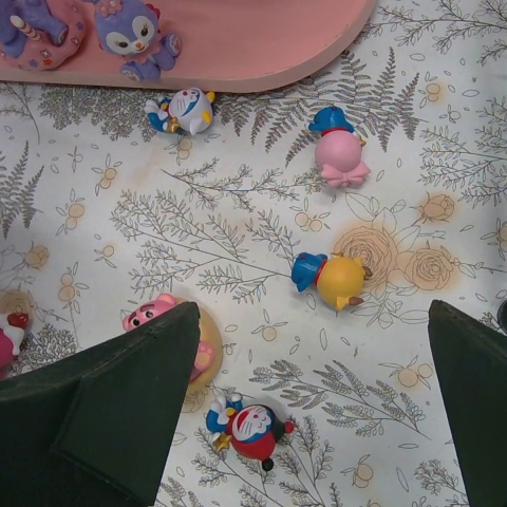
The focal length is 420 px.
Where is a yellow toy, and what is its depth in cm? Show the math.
Location: (339, 277)
Endpoints: (294, 266), (362, 288)
Apparent size = sqrt((362 - 294)^2 + (288 - 266)^2) = 71 px
Physical size: about 4.2 cm
Depth = focal length * physical size / apparent size = 420 * 4.2 / 71 = 24.8 cm
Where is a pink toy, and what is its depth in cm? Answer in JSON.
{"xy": [1, 332], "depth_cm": 27.2}
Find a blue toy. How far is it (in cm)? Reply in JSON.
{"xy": [330, 118], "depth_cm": 26.3}
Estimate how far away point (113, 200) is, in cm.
30.0
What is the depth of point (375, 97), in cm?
28.3
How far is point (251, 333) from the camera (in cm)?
26.6
